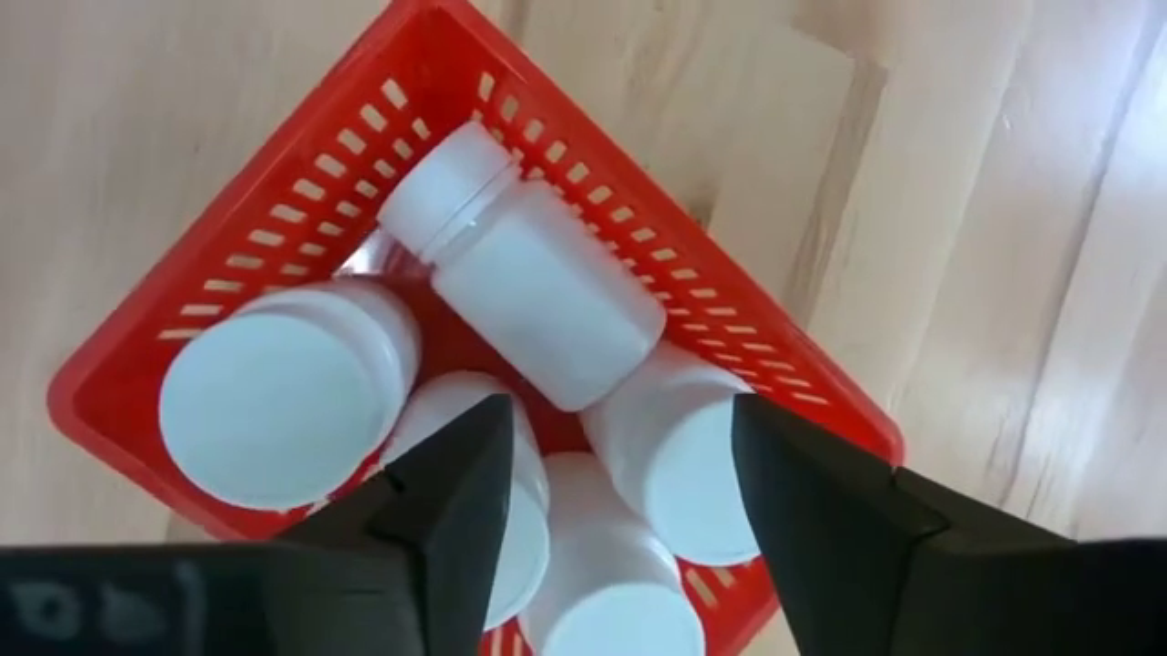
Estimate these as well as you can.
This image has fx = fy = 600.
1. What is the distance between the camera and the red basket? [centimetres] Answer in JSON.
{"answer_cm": 12.7}
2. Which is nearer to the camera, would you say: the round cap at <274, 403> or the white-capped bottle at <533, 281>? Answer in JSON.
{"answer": "round cap"}
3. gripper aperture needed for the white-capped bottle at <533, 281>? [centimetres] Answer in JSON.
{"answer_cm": 3.4}
